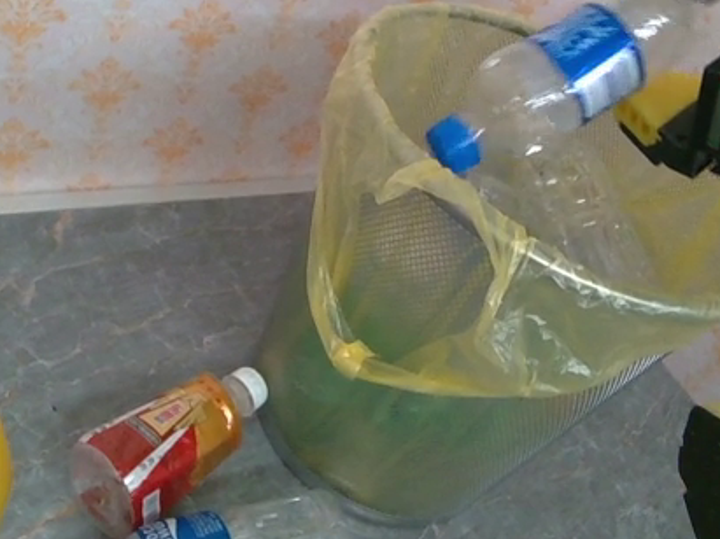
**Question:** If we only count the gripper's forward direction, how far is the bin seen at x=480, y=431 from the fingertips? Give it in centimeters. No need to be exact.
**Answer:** About 22 cm.

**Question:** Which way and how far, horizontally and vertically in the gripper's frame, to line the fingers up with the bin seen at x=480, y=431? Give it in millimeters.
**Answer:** 80 mm right and 220 mm down.

